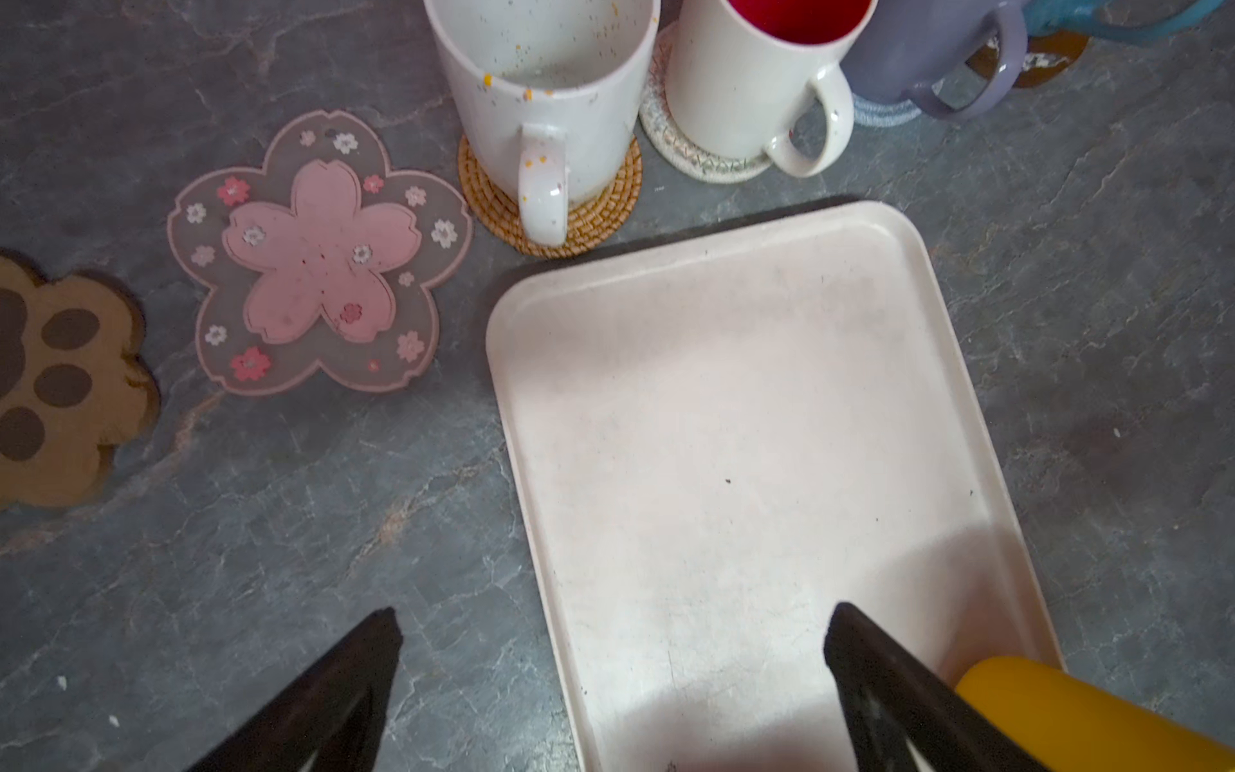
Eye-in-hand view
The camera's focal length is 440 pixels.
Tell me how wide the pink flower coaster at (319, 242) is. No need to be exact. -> 6 inches
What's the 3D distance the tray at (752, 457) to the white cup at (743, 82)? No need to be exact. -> 7 inches
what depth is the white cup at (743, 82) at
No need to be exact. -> 8 inches
